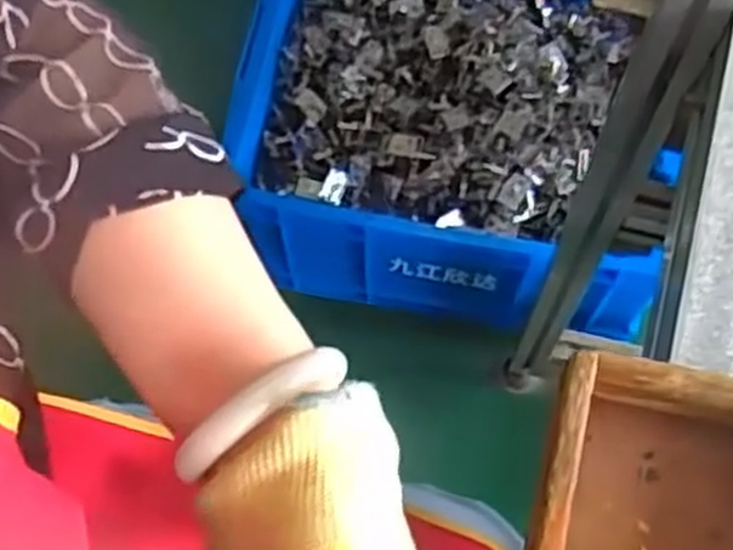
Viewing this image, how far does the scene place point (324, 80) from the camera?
116.2 centimetres

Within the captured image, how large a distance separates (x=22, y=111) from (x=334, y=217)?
2.413 feet

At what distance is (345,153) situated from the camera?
3.691 feet

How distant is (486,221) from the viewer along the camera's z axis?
109.8 centimetres

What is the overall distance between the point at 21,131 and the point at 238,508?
0.151 m

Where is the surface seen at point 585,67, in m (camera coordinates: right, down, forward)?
(0.273, -0.253, 1.167)

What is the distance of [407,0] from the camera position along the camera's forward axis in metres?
1.221

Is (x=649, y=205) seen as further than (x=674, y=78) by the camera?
Yes

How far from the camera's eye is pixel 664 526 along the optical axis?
1.257 feet

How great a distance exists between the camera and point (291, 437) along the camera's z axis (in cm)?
29.1

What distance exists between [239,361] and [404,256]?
31.94 inches

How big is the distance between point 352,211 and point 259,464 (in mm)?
766

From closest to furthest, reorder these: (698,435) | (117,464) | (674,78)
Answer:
(698,435) < (117,464) < (674,78)

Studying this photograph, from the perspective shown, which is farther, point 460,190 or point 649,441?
point 460,190

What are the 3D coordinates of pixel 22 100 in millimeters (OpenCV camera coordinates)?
(-119, -59, 329)

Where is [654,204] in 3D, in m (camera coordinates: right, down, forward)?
(0.240, -0.057, 0.767)

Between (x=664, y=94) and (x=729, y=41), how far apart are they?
81mm

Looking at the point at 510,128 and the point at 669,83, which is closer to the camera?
the point at 669,83

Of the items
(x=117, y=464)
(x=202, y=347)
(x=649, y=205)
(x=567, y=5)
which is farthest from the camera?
(x=567, y=5)

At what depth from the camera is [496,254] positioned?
104.8cm

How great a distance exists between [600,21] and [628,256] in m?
0.388

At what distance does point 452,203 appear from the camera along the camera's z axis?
109.3 cm

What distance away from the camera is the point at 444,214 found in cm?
109.6
